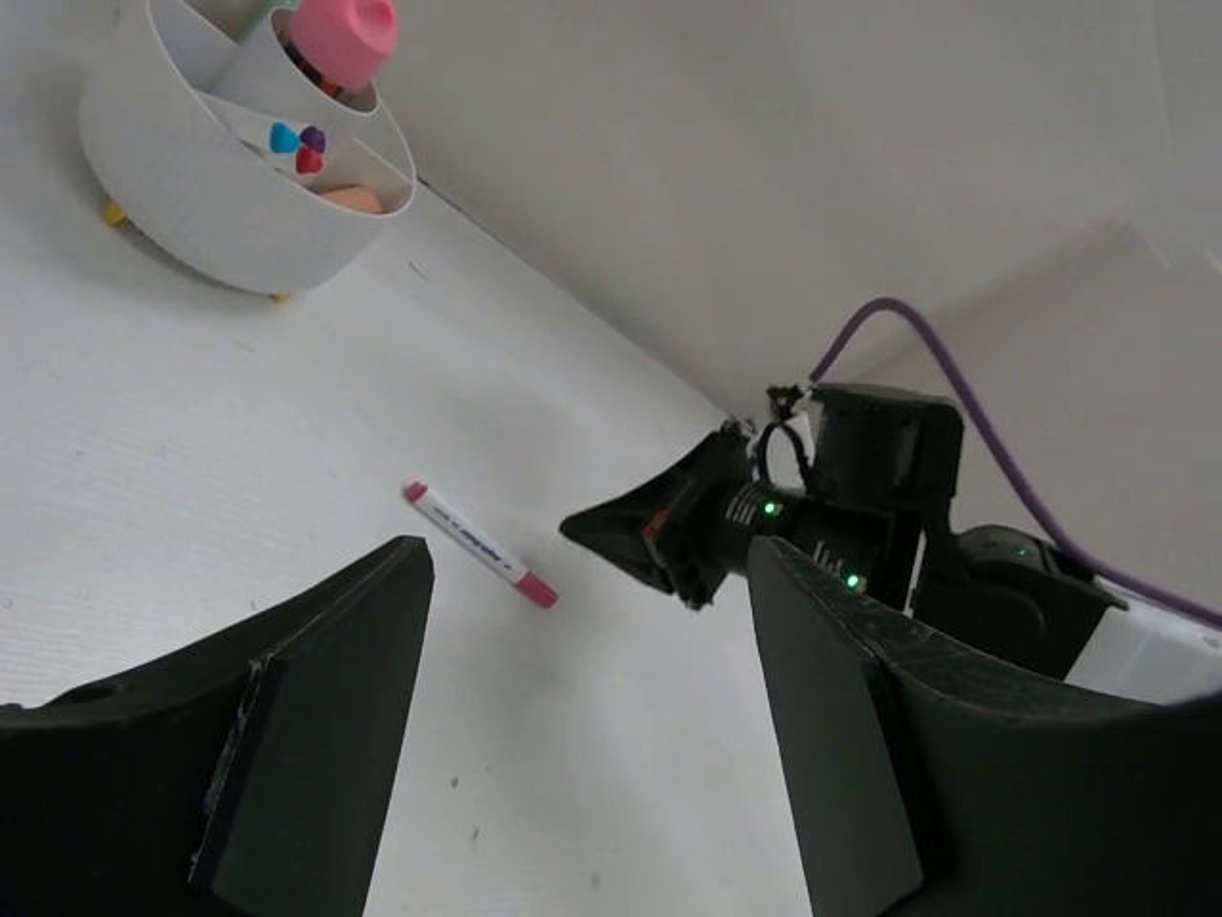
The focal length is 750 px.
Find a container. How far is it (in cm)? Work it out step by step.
Location: (191, 191)
Edges: (138, 226), (302, 75)
Span in pixels = √((302 - 138)² + (226 - 75)²) = 223 px
Physical span ≈ 11.0 cm
Distance = focal length · physical span / span in pixels = 750 · 11.0 / 223 = 37.0 cm
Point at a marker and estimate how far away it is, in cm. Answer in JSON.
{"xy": [476, 545], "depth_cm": 46.4}
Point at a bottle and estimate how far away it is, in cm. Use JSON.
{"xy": [344, 29], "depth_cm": 34.2}
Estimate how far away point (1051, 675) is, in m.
0.34
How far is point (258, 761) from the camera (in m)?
0.08
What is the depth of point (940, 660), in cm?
8.2
